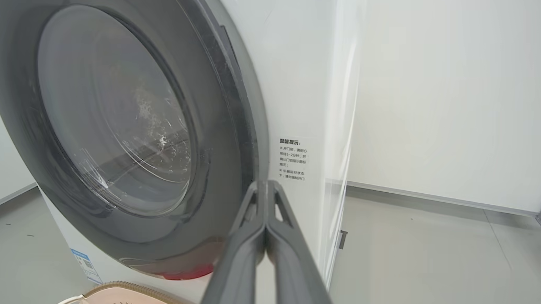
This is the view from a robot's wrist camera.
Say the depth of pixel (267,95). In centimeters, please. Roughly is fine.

27 centimeters

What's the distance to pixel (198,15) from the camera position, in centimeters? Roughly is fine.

22 centimeters

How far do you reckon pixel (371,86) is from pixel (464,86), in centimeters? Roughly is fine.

23 centimeters

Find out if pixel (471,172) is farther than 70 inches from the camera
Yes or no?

No

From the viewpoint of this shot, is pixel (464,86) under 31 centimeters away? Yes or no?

No

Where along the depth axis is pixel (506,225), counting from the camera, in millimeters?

830 millimeters

